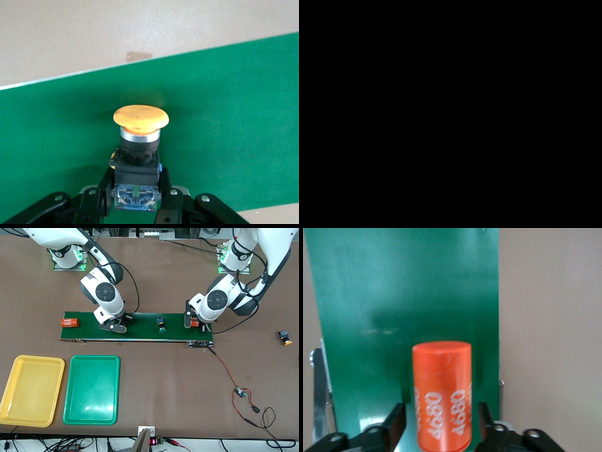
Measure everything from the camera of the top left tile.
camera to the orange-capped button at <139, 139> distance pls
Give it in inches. 4.9 in
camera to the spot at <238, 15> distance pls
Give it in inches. 7.5 in
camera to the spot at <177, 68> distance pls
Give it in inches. 5.3 in
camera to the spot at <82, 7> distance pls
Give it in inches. 7.4 in
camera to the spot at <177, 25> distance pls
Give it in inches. 7.6 in
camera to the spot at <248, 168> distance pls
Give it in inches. 6.2 in
